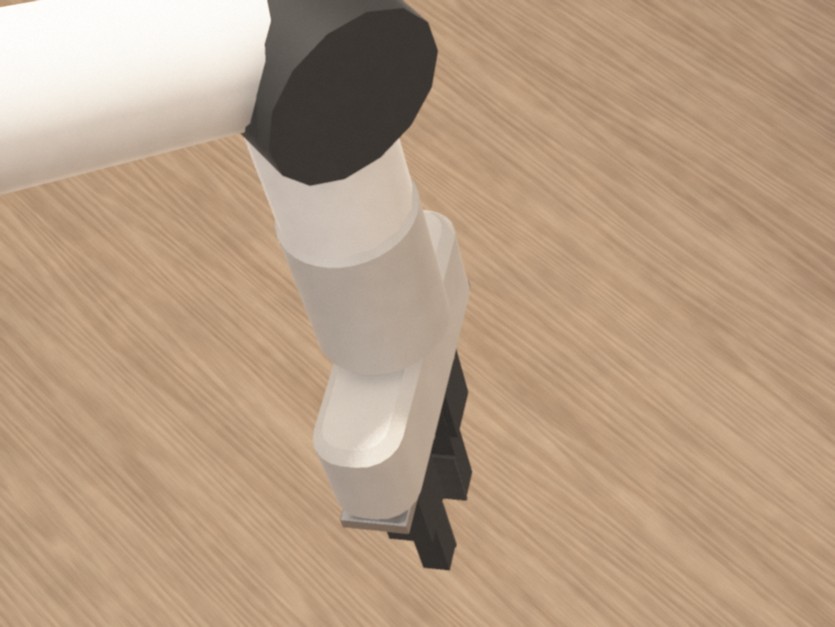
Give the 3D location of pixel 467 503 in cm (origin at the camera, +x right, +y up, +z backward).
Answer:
(5.5, -20.8, -185.5)

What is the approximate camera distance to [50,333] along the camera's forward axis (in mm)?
2020

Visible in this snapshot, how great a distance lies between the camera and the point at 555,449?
74.51 inches

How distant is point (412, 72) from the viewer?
46.5 cm

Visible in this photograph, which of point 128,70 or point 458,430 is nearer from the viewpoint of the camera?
point 128,70

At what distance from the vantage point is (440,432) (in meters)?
0.64

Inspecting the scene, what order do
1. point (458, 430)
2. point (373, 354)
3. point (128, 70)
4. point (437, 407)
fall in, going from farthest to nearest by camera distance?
1. point (458, 430)
2. point (437, 407)
3. point (373, 354)
4. point (128, 70)

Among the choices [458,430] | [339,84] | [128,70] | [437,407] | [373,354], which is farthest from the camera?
[458,430]

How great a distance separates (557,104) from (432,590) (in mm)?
728

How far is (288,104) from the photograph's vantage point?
0.44 m

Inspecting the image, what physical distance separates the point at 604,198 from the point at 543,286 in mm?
162

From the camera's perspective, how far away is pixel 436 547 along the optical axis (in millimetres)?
646

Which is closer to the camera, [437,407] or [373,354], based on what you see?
[373,354]

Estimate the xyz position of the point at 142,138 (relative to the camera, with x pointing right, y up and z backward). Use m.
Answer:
(-0.069, 0.044, -0.422)

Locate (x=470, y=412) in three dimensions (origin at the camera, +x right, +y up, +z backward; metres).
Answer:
(0.061, -0.112, -1.928)

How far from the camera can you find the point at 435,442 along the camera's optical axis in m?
0.65

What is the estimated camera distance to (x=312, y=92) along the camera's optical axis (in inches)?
17.45

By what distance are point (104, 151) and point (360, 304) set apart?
132 millimetres

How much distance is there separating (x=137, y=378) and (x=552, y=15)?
78.4 cm

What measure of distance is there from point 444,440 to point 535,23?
1.73 meters

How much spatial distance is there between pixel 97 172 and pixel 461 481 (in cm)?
158.6

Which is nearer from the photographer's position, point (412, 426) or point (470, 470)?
point (412, 426)

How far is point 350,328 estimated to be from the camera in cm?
53.9
